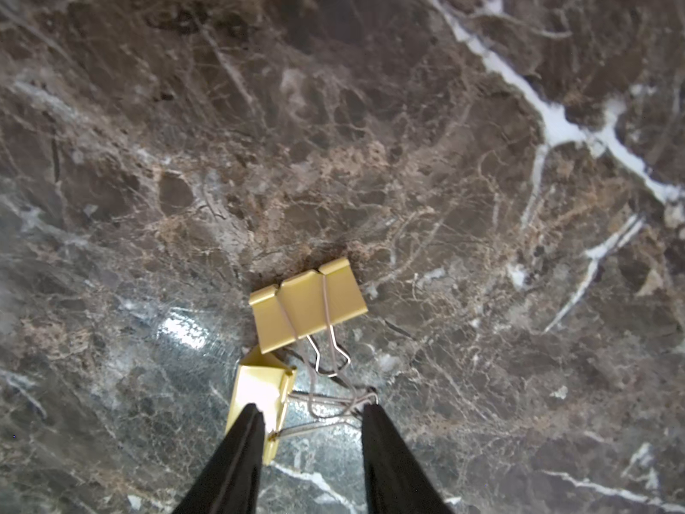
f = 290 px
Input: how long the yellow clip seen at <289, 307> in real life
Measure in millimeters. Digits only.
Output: 49
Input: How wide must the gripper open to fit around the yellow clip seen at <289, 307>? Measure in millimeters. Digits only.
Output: 26
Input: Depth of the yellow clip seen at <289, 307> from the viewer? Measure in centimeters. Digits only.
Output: 13
